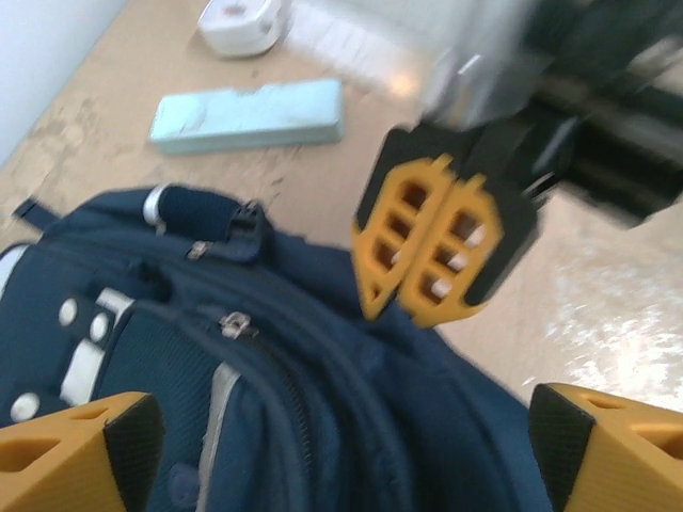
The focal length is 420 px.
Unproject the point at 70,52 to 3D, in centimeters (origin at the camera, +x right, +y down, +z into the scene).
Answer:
(-36.8, -27.7, 56.8)

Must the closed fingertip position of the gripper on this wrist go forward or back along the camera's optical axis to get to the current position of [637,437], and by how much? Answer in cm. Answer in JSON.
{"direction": "back", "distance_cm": 2.7}

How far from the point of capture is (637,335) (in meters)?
0.287

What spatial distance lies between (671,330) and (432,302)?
25.1 cm

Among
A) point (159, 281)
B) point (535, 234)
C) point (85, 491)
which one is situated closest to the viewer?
point (85, 491)

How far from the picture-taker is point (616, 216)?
5.38 inches

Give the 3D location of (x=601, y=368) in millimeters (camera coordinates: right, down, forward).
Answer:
(180, 79, 280)

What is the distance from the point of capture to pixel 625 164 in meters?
0.119

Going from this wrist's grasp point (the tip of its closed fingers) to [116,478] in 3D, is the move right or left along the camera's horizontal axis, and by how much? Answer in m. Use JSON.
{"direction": "left", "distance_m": 0.042}

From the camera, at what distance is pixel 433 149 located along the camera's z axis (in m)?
0.126

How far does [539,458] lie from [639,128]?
8.6cm

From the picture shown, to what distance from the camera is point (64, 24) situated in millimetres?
553

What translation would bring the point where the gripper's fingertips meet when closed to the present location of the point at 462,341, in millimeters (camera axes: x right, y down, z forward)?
(91, 30, 209)

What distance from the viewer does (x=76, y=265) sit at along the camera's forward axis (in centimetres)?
25.3

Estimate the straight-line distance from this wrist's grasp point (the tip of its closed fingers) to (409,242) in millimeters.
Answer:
61

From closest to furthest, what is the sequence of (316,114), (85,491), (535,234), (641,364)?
(85,491)
(535,234)
(641,364)
(316,114)

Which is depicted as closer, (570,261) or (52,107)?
(570,261)

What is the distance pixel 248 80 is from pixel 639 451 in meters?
0.493

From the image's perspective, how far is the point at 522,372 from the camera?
28.7 cm

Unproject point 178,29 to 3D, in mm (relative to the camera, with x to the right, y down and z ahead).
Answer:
(-209, -295, 543)

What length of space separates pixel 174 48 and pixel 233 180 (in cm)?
24.6

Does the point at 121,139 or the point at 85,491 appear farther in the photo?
the point at 121,139

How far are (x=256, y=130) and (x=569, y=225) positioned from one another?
0.948 ft

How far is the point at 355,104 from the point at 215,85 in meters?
0.171

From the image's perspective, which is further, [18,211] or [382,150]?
[18,211]

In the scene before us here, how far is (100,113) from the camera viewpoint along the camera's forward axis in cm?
48.5

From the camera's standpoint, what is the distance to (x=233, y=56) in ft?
1.597
